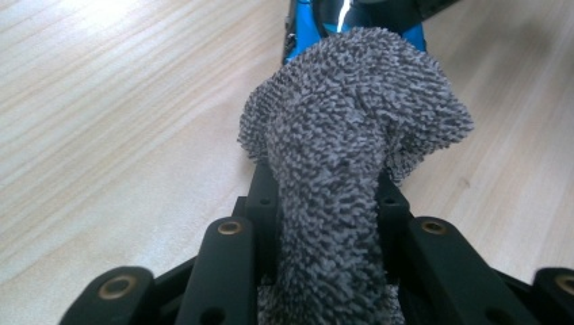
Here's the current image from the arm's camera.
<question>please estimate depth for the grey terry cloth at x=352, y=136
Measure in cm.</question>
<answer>About 7 cm</answer>
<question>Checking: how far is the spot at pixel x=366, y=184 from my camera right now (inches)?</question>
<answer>About 3 in</answer>
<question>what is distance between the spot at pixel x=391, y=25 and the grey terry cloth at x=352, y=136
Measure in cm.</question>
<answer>About 6 cm</answer>
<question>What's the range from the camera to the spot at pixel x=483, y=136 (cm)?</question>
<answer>About 15 cm</answer>
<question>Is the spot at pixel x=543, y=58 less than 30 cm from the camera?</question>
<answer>Yes</answer>
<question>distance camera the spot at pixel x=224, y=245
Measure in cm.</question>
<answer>About 6 cm</answer>
